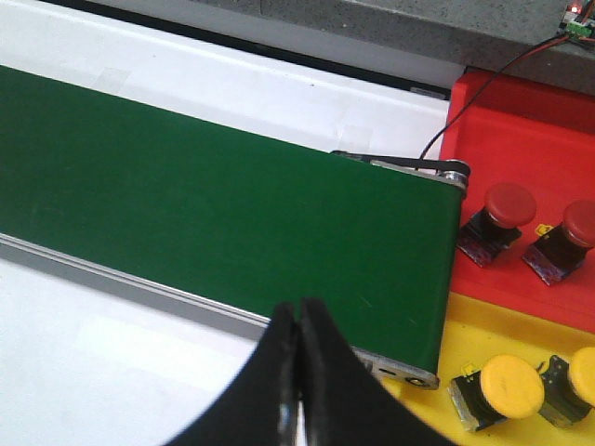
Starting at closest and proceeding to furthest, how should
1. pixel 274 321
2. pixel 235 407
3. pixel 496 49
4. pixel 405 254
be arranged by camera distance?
pixel 235 407
pixel 274 321
pixel 405 254
pixel 496 49

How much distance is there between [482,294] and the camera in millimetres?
356

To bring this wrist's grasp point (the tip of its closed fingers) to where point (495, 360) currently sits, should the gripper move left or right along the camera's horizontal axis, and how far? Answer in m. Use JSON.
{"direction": "right", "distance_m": 0.122}

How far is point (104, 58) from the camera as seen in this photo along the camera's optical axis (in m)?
0.53

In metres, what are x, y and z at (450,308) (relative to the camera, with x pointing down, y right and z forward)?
(0.077, 0.125, 0.369)

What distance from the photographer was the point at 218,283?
318 mm

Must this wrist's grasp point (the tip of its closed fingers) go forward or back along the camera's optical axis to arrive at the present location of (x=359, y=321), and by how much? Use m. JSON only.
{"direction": "forward", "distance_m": 0.190}

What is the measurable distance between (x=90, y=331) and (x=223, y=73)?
303mm

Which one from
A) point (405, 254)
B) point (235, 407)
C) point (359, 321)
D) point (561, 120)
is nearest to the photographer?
point (235, 407)

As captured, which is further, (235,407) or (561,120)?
(561,120)

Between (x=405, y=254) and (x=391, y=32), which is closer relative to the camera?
(x=405, y=254)

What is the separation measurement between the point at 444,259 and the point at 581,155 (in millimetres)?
243

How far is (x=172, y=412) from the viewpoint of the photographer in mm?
341

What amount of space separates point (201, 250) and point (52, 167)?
143 millimetres

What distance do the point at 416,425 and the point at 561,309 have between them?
0.34 metres

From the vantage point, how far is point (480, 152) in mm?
465

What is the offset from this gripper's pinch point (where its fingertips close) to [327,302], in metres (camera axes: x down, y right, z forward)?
(0.030, 0.020, 0.197)

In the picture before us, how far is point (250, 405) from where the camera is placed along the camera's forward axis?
70 millimetres

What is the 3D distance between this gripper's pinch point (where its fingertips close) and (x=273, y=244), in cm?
21.9

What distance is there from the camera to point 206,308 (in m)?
0.32

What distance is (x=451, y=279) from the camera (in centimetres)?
32.8

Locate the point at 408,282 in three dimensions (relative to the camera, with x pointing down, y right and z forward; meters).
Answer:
(0.049, 0.080, 0.321)

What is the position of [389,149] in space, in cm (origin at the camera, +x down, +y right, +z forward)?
(-6.5, 9.7, 46.8)

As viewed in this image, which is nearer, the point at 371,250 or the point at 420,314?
the point at 420,314

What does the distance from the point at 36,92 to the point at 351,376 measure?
424 mm

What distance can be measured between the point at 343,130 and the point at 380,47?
94mm

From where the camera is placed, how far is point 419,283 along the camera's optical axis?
321 millimetres
